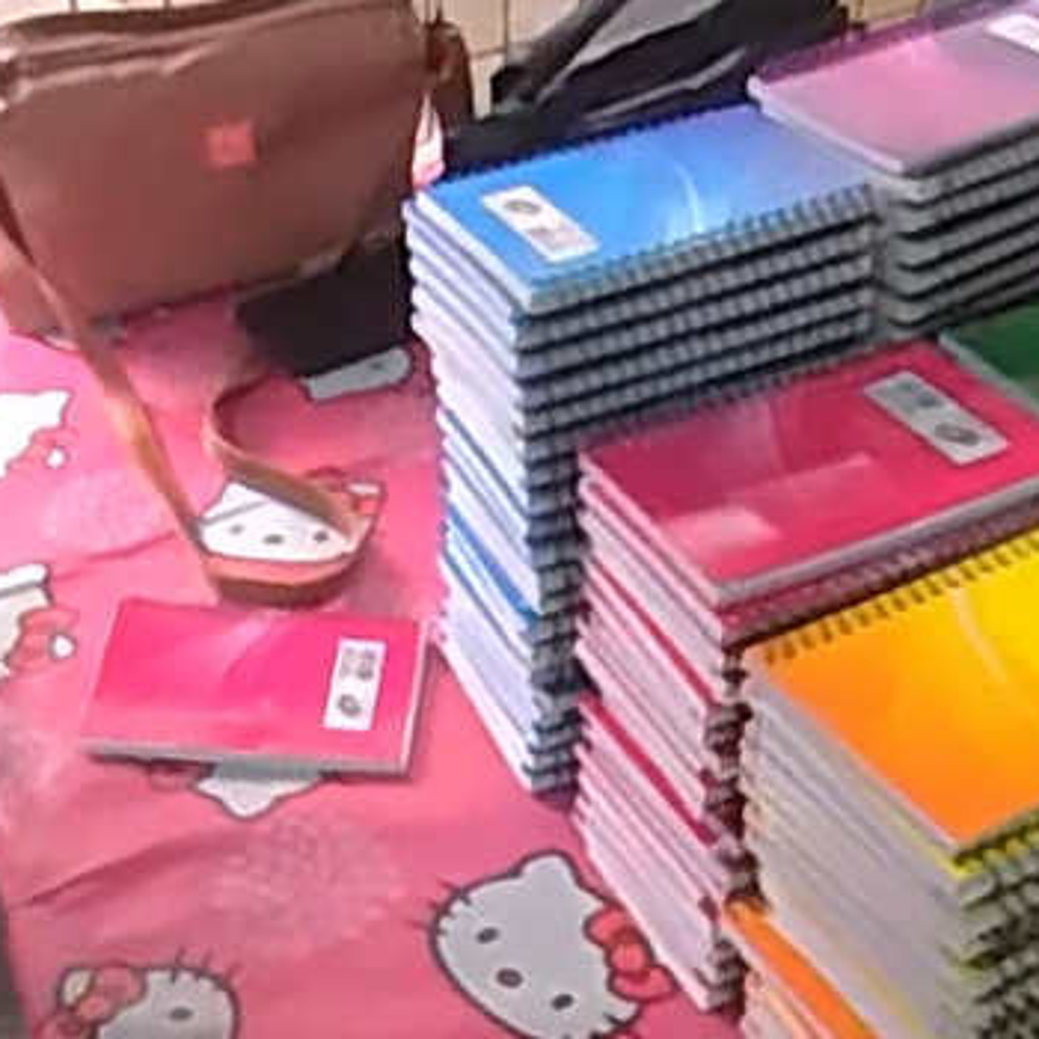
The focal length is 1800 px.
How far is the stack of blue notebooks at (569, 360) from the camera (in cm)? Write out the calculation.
Edge pixels: (560, 151), (560, 793)
True size ≈ 23.8 cm
Apparent size = 793 − 151 = 642 px
Depth = focal length × true size / apparent size = 1800 × 23.8 / 642 = 66.7 cm
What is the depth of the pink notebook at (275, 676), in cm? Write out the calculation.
Edge pixels: (96, 672), (422, 697)
True size ≈ 13.5 cm
Apparent size = √((422 − 96)² + (697 − 672)²) = 327 px
Depth = focal length × true size / apparent size = 1800 × 13.5 / 327 = 74.3 cm
